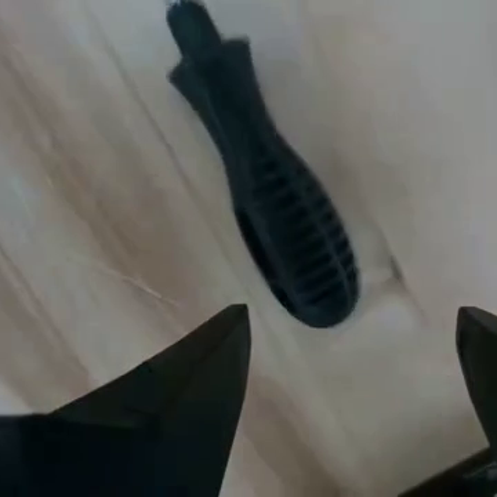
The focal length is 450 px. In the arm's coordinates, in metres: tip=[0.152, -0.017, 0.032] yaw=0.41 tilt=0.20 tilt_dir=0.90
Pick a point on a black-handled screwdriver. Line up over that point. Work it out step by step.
Black-handled screwdriver: pixel (280, 227)
Where the gripper would land: (339, 296)
Error right in the image ≈ -0.016 m
Error up in the image ≈ 0.021 m
Image right, in the arm's axes = (cos(yaw), sin(yaw)) = (cos(0.41), sin(0.41)) = (0.917, 0.399)
Image up, in the arm's axes = (-sin(yaw), cos(yaw)) = (-0.399, 0.917)
Move = error right × image right + error up × image up = -0.016 × (0.917, 0.399) + 0.021 × (-0.399, 0.917) = (-0.023, 0.013) m
Target = tip + move = (0.152, -0.017) + (-0.023, 0.013) = (0.129, -0.004) m
Distance to move = √((-0.023)² + 0.013²) = 0.026 m
Lined up before the move (within 0.02 m)? 0.026 ≥ 0.02, so no
